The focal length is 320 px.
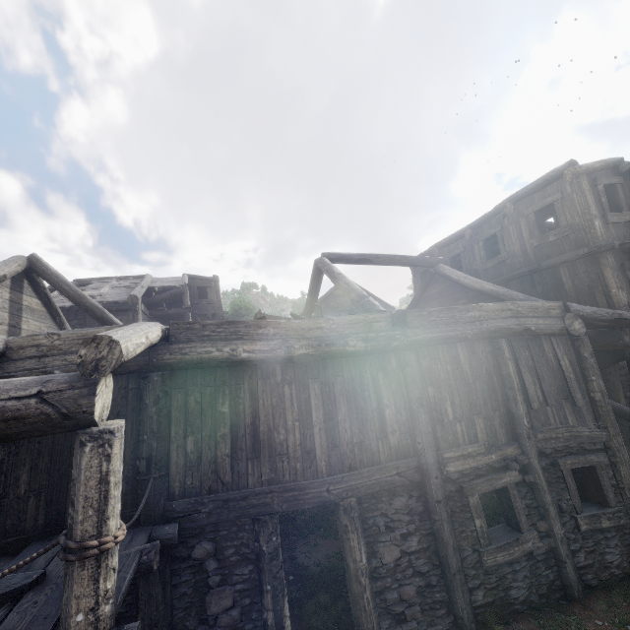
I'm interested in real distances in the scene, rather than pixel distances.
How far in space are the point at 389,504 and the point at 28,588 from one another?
198 inches

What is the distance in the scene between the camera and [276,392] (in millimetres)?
5746

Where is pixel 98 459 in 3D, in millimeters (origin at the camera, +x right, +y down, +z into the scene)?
(-2034, 1357, 2965)

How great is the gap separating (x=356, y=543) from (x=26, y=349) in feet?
20.5

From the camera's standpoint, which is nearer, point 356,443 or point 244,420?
point 244,420

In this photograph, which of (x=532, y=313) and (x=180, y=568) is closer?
(x=180, y=568)

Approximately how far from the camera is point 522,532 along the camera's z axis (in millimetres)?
6168

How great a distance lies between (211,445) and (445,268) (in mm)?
10339

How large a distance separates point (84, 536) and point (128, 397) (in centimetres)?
256

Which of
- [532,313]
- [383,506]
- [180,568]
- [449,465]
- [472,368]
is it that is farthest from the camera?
[532,313]

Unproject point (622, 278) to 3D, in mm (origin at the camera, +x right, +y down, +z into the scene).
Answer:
(9148, -1098, 9367)

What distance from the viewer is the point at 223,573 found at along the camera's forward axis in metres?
4.89

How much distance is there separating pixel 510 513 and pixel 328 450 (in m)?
4.08

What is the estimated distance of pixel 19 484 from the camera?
452 cm

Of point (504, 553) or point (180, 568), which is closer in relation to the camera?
point (180, 568)

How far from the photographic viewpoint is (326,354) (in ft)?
19.9

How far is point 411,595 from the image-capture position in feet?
17.8

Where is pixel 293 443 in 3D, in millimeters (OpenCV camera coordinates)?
(-376, 2280, 5590)

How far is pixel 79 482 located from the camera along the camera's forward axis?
2906 mm

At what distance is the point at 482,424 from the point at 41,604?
23.5 feet

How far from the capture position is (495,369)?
6.97 meters

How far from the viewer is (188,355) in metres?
5.35

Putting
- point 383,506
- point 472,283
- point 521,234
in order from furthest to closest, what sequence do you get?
point 521,234 > point 472,283 > point 383,506
